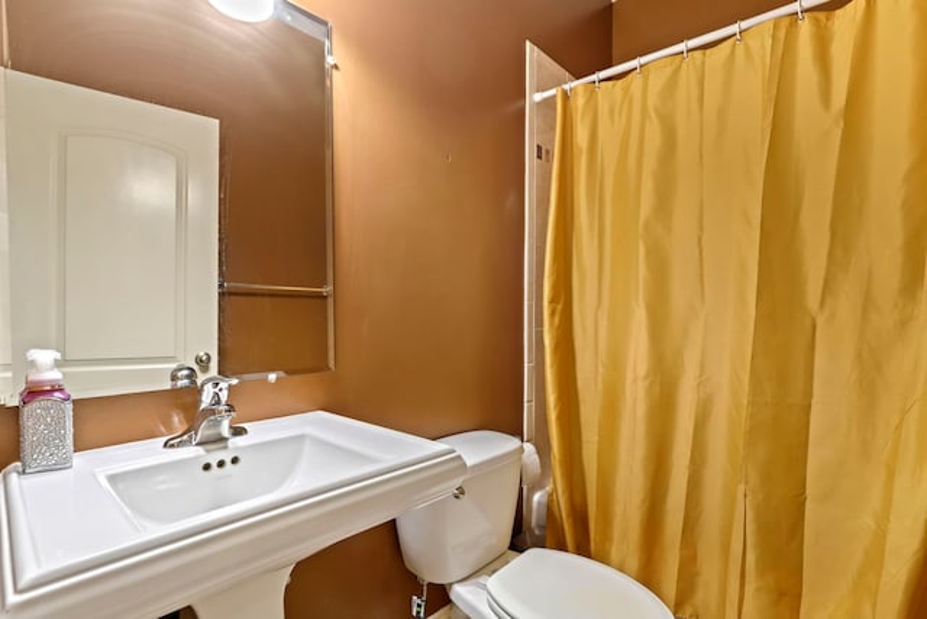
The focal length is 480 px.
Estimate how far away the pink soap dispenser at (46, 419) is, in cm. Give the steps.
Edges: (47, 349), (46, 472)
Real size ≈ 18.9 cm
Size in pixels = √((47 - 46)² + (472 - 349)²) = 123 px
Depth = focal length · real size / size in pixels = 480 · 18.9 / 123 = 73.8 cm
